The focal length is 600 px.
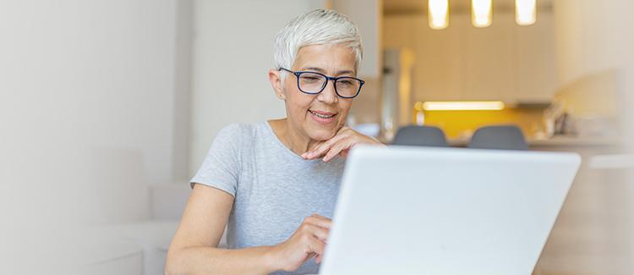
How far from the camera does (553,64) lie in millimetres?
6930

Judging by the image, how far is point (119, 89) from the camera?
2.43m

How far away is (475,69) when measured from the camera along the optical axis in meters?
7.05

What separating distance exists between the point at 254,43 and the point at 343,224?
3.53 meters

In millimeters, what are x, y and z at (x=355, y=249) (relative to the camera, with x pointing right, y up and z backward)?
(38, -112, -602)

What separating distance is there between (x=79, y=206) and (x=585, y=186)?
2.94 meters

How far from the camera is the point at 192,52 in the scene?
4.10 metres

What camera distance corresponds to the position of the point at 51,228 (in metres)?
1.69

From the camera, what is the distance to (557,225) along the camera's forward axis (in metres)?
3.94

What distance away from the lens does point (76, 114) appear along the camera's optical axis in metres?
1.91

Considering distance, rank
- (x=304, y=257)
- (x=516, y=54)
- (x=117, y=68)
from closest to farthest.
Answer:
(x=304, y=257)
(x=117, y=68)
(x=516, y=54)

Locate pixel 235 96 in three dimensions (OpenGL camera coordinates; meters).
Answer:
(-0.55, 0.28, -4.04)

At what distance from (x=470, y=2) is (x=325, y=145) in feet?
19.9

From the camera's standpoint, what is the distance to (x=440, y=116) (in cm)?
744

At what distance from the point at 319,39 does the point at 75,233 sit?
110cm

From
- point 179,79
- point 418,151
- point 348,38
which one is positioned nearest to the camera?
point 418,151

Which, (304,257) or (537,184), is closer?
(537,184)

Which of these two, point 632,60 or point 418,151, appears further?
point 632,60

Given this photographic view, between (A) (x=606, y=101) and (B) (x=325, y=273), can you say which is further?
(A) (x=606, y=101)

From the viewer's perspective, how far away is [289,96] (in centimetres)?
125

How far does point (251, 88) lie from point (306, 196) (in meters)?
2.72

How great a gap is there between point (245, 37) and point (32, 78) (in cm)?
246

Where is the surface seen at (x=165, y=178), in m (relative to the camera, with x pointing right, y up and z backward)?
(-0.88, -0.24, -3.47)
